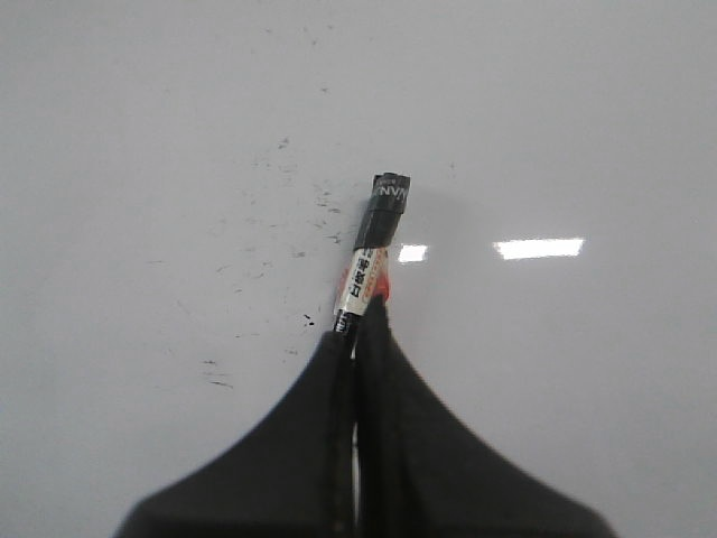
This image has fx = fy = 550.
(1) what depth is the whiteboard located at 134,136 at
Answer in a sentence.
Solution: The whiteboard located at 134,136 has a depth from the camera of 13.1in.
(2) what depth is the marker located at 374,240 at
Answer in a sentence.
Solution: The marker located at 374,240 has a depth from the camera of 11.8in.
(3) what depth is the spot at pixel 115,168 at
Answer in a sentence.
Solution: The spot at pixel 115,168 has a depth from the camera of 13.0in.
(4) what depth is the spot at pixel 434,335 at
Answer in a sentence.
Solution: The spot at pixel 434,335 has a depth from the camera of 12.6in.
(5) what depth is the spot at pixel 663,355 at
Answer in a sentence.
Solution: The spot at pixel 663,355 has a depth from the camera of 12.4in.
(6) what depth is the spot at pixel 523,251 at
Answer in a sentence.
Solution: The spot at pixel 523,251 has a depth from the camera of 12.8in.
